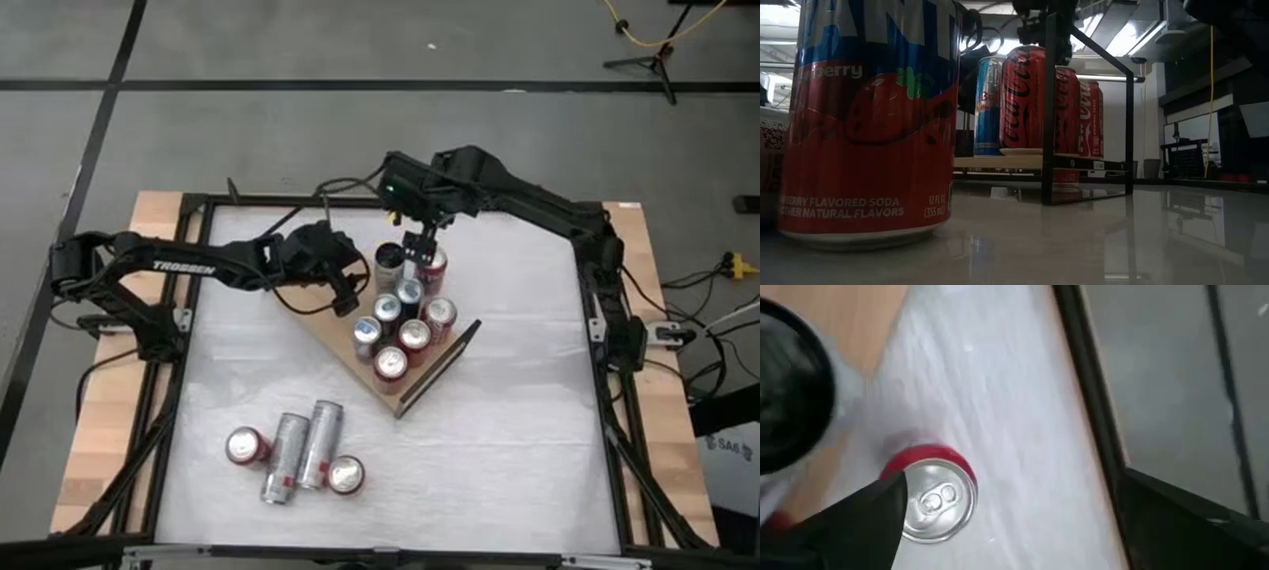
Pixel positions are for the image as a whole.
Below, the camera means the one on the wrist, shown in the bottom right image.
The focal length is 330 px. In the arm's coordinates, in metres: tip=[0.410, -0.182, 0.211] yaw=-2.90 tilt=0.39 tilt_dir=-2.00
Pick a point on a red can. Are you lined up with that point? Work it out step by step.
Red can: at (933, 504)
Spot straight below the gripper: (958, 455)
Error right in the image ≈ -0.017 m
Error up in the image ≈ -0.029 m
Image right, in the arm's axes = (cos(yaw), sin(yaw)) = (cos(-2.90), sin(-2.90)) = (-0.971, -0.239)
Image up, in the arm's axes = (-sin(yaw), cos(yaw)) = (0.239, -0.971)
Move = error right × image right + error up × image up = -0.017 × (-0.971, -0.239) + (-0.029) × (0.239, -0.971) = (0.010, 0.032) m
Target = tip + move = (0.410, -0.182) + (0.010, 0.032) = (0.420, -0.150) m
Distance to move = √(0.010² + 0.032²) = 0.034 m
Lined up (within 0.02 m)? 0.034 ≥ 0.02, so no
